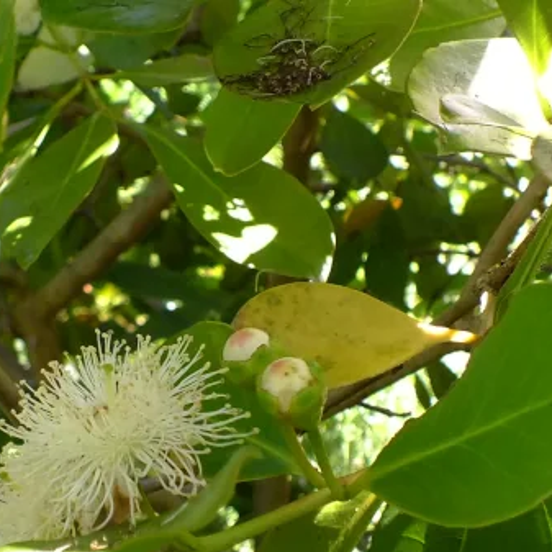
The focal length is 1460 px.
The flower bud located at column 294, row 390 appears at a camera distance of 25.9 centimetres.
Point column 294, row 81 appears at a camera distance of 29.4 centimetres.
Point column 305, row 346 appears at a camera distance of 28.9 centimetres.
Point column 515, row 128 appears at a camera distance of 25.8 centimetres.
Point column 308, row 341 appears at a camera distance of 29.0 centimetres.
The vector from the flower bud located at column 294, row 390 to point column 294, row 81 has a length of 7.2 centimetres.
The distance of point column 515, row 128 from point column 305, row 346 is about 6.0 centimetres.
